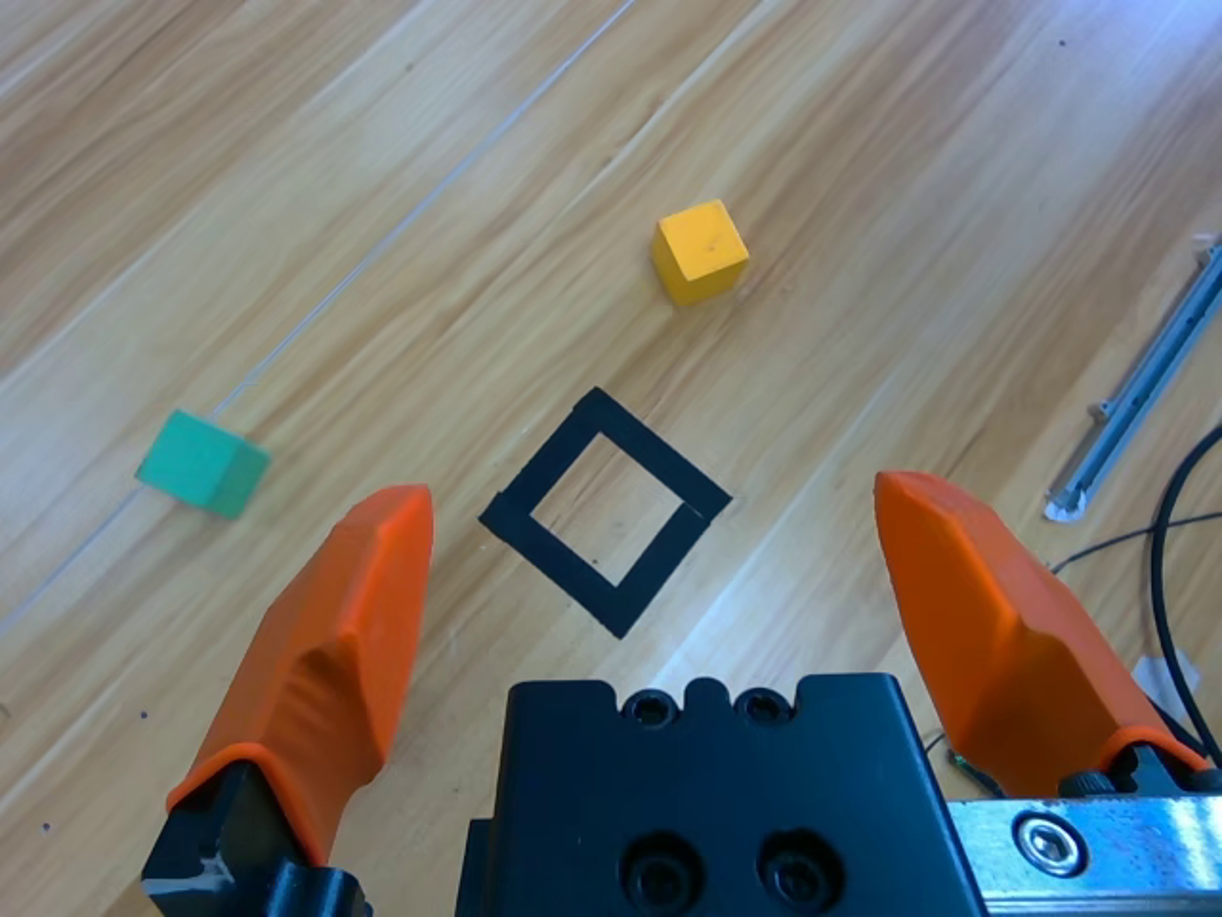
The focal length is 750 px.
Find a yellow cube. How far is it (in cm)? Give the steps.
Pixel: (699, 251)
Edges: (656, 274), (738, 233)
Apparent span = sqrt((738 - 656)^2 + (274 - 233)^2) = 92 px
True span: about 5.3 cm
Distance from the camera = focal length * true span / apparent span = 750 * 5.3 / 92 = 43.2 cm
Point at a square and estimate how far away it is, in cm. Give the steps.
Pixel: (568, 568)
Edges: (536, 452), (674, 567)
Apparent span = sqrt((674 - 536)^2 + (567 - 452)^2) = 180 px
True span: about 10.1 cm
Distance from the camera = focal length * true span / apparent span = 750 * 10.1 / 180 = 42.1 cm
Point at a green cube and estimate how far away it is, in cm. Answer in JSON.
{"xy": [201, 465], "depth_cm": 37.7}
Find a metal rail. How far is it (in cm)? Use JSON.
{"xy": [1144, 392], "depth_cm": 44.3}
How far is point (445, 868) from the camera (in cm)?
38.0
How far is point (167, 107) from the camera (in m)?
0.463
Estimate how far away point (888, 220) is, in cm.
47.2
